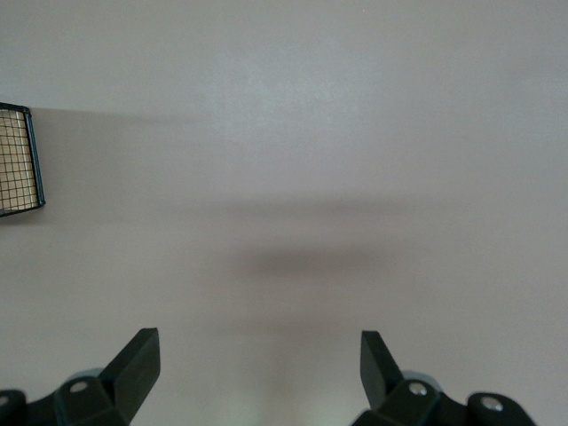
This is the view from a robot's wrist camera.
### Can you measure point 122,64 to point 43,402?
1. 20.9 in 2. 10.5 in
1.

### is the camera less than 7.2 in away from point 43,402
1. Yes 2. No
1.

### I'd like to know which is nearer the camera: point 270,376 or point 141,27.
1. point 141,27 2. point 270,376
1.

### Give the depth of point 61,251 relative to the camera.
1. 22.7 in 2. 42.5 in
1.

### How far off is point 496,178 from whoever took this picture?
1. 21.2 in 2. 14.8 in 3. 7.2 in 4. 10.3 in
1.

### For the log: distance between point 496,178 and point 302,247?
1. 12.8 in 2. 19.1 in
1.

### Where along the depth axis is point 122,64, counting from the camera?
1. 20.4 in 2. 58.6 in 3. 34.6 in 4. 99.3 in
1.

